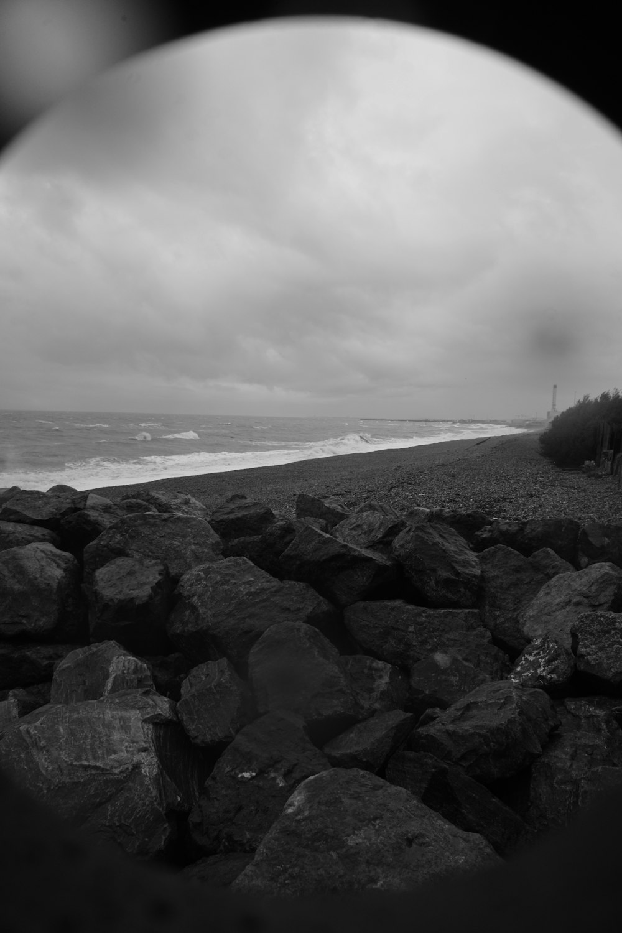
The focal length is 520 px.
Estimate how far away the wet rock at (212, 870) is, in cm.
245.5
